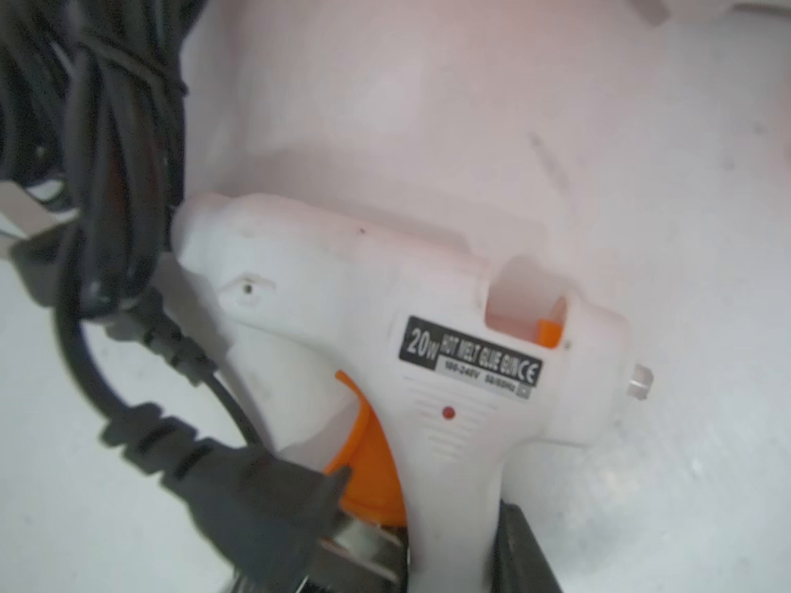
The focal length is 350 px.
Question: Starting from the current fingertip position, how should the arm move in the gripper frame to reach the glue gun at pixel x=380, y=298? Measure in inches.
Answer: Move the gripper 0.4 inches left, 2.3 inches up and 0.1 inches forward.

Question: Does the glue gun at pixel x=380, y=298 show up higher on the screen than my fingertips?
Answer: Yes.

